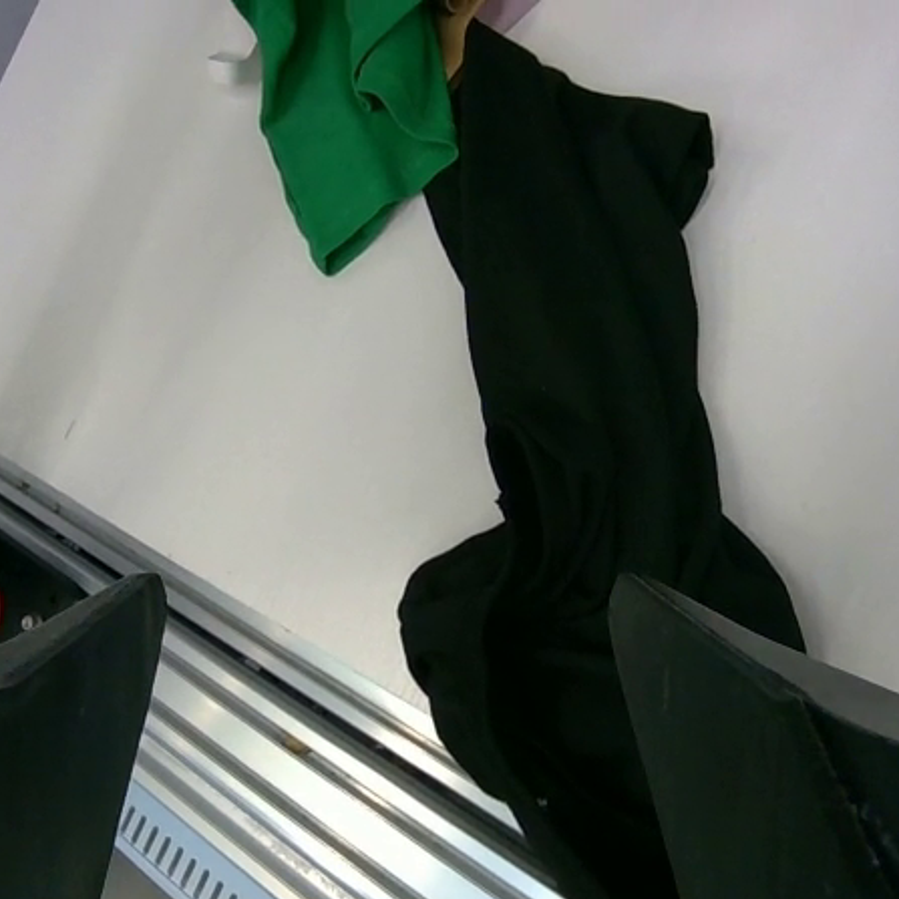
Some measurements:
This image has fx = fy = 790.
<question>gap between jaw tips and the cloth located at (568, 200) in inches? Tell me briefly.</question>
<answer>I'd put it at 12.9 inches.</answer>
<question>please estimate depth for the green garment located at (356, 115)
Measure in inches. Tell me briefly.</question>
<answer>18.6 inches or so.</answer>
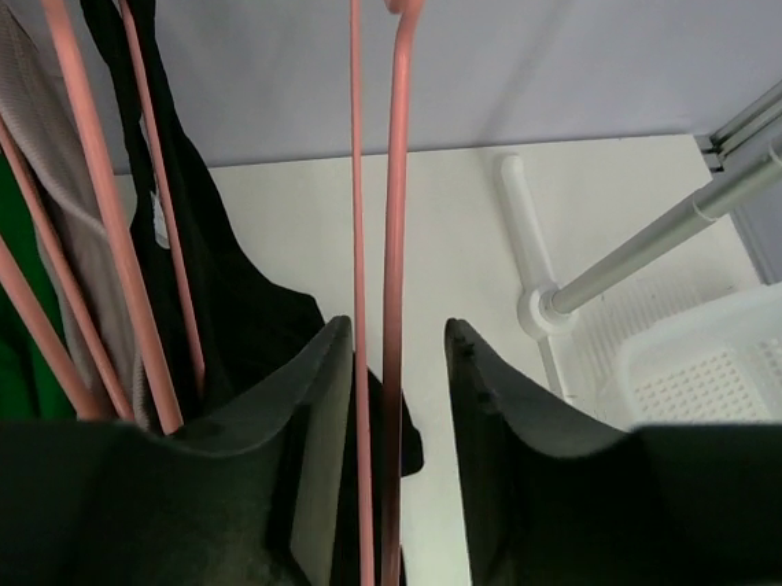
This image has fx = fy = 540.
<question>gap between jaw tips and the green garment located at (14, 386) in inches? Tell me briefly.</question>
<answer>I'd put it at 11.1 inches.</answer>
<question>please estimate depth for the cloth located at (19, 85)
Measure in inches. Tell me briefly.</question>
<answer>8.2 inches or so.</answer>
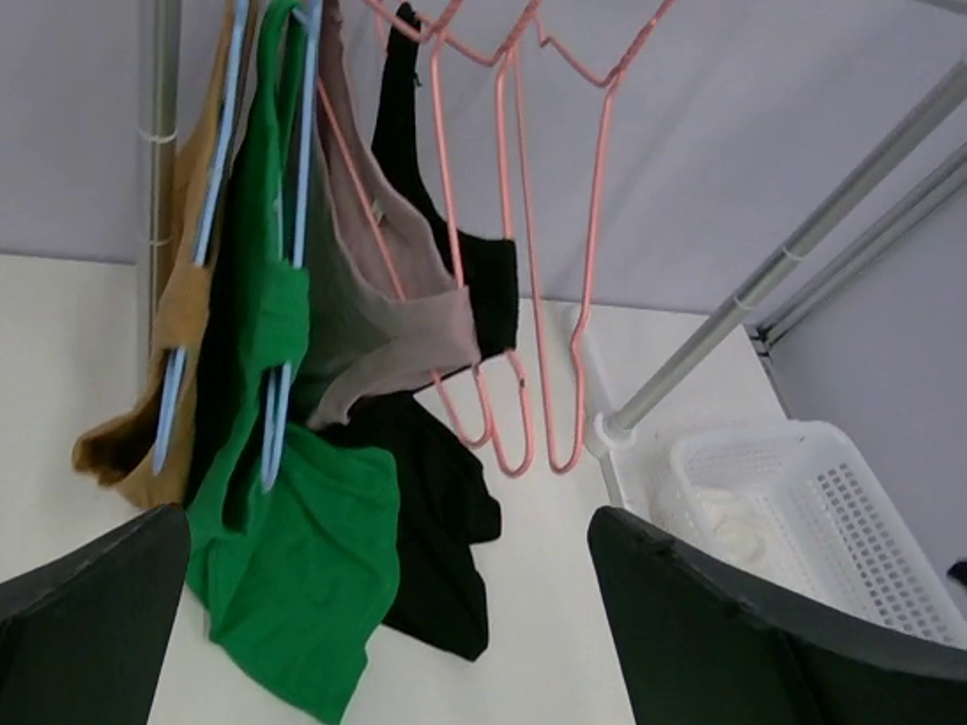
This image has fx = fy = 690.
<question>gap between jaw tips and the tan cloth located at (115, 450) in inches? Tell me briefly.</question>
<answer>I'd put it at 14.5 inches.</answer>
